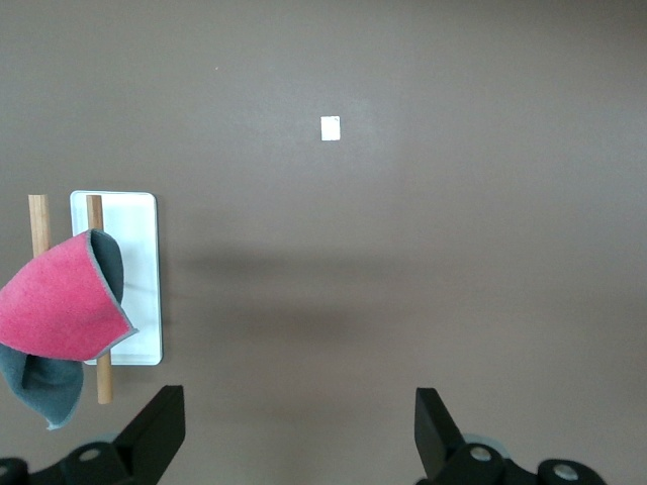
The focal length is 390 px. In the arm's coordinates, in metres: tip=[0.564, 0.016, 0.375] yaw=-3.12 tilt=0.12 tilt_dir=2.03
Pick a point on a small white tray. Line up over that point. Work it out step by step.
Small white tray: pixel (128, 211)
Where the gripper would land: (304, 238)
Offset right in the picture ≈ -0.228 m
Offset up in the picture ≈ 0.045 m
Picture right, in the arm's axes = (cos(yaw), sin(yaw)) = (cos(-3.12), sin(-3.12)) = (-1.000, -0.022)
Picture up, in the arm's axes = (-sin(yaw), cos(yaw)) = (0.022, -1.000)
Move = offset right * picture right + offset up * picture up = -0.228 * (-1.000, -0.022) + 0.045 * (0.022, -1.000) = (0.229, -0.040) m
Target = tip + move = (0.564, 0.016) + (0.229, -0.040) = (0.793, -0.024) m
Length of the move = sqrt(0.229^2 + (-0.040)^2) = 0.232 m
Already lined up (within 0.02 m)? 0.232 >= 0.02, so no
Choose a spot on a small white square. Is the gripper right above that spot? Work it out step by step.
Small white square: pixel (331, 131)
Where the gripper would land: (304, 238)
Offset right in the picture ≈ 0.038 m
Offset up in the picture ≈ 0.141 m
Picture right, in the arm's axes = (cos(yaw), sin(yaw)) = (cos(-3.12), sin(-3.12)) = (-1.000, -0.022)
Picture up, in the arm's axes = (-sin(yaw), cos(yaw)) = (0.022, -1.000)
Move = offset right * picture right + offset up * picture up = 0.038 * (-1.000, -0.022) + 0.141 * (0.022, -1.000) = (-0.035, -0.142) m
Target = tip + move = (0.564, 0.016) + (-0.035, -0.142) = (0.529, -0.126) m
Length of the move = sqrt((-0.035)^2 + (-0.142)^2) = 0.146 m
Lined up (within 0.02 m)? 0.146 >= 0.02, so no
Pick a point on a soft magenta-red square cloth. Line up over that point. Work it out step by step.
Soft magenta-red square cloth: pixel (62, 312)
Where the gripper would land: (304, 238)
Offset right in the picture ≈ -0.228 m
Offset up in the picture ≈ -0.033 m
Picture right, in the arm's axes = (cos(yaw), sin(yaw)) = (cos(-3.12), sin(-3.12)) = (-1.000, -0.022)
Picture up, in the arm's axes = (-sin(yaw), cos(yaw)) = (0.022, -1.000)
Move = offset right * picture right + offset up * picture up = -0.228 * (-1.000, -0.022) + (-0.033) * (0.022, -1.000) = (0.227, 0.038) m
Target = tip + move = (0.564, 0.016) + (0.227, 0.038) = (0.791, 0.054) m
Length of the move = sqrt(0.227^2 + 0.038^2) = 0.230 m
Already lined up (within 0.02 m)? 0.230 >= 0.02, so no
